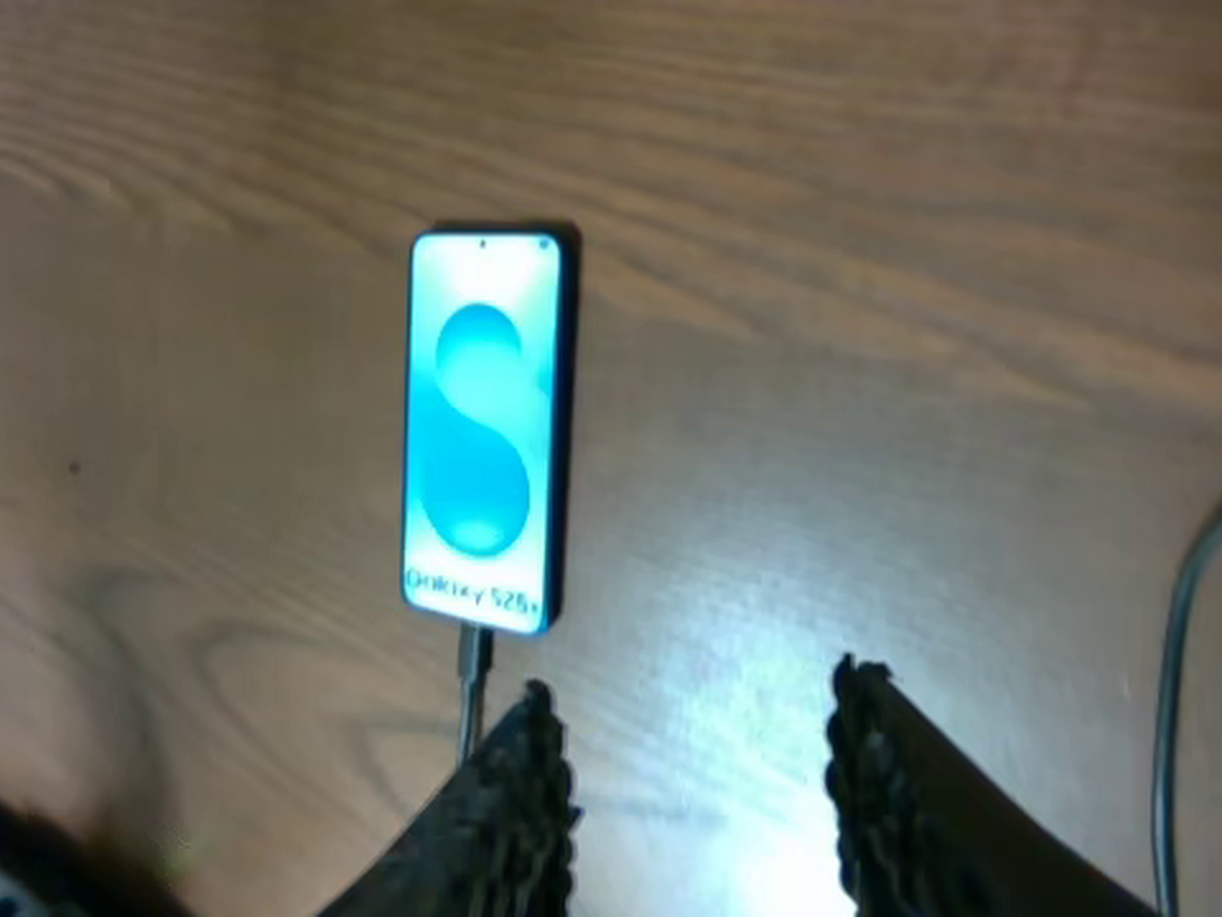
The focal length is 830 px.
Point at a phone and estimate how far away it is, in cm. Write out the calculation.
Pixel: (490, 271)
Opposite edges: (477, 623), (496, 226)
Apparent size = sqrt((496 - 477)^2 + (623 - 226)^2) = 397 px
Actual size: about 15.9 cm
Depth = focal length * actual size / apparent size = 830 * 15.9 / 397 = 33.2 cm
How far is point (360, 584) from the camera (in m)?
0.37
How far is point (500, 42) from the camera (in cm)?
31.9
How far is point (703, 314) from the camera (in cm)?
29.5
